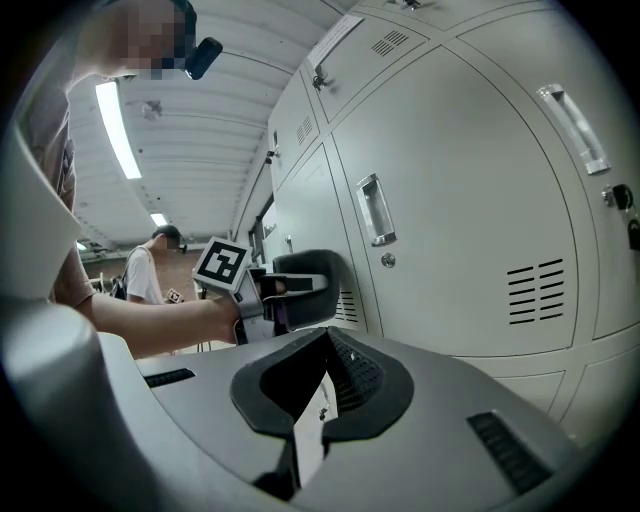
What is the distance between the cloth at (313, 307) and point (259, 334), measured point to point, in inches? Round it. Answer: 4 inches or so.
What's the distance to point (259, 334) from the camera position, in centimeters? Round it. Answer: It's about 17 centimeters away.
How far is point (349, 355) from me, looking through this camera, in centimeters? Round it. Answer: Point (349, 355) sits about 8 centimeters away.
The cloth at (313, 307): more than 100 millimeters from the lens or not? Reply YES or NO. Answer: YES
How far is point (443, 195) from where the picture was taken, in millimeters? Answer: 141 millimeters or so.
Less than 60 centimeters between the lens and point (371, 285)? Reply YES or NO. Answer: YES
